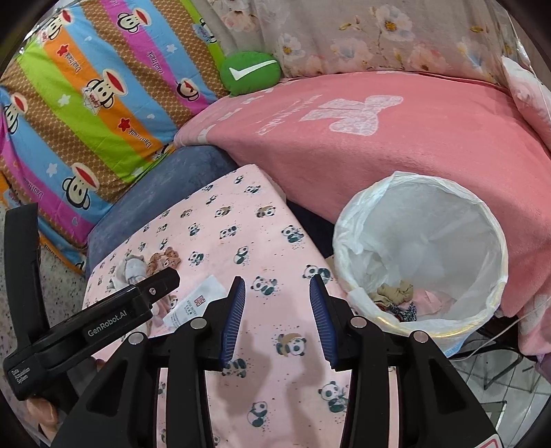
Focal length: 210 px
Q1. whether the point at (439, 148) is farther from the viewer than the tan rag located at (396, 291)
(yes/no)
A1. No.

Q2. Between the tan rag located at (396, 291) and the point at (439, 148), what's the distance?
A2. 287 millimetres.

Q3. Who's closer to the camera, the point at (234, 107) or the point at (314, 86)?
A3. The point at (314, 86).

Q4. Find the depth of the point at (290, 404).
A4. 163 millimetres.

Q5. Determine whether the point at (360, 222) is positioned at a distance of less than 200 millimetres from the camera. (yes/no)
A5. No.

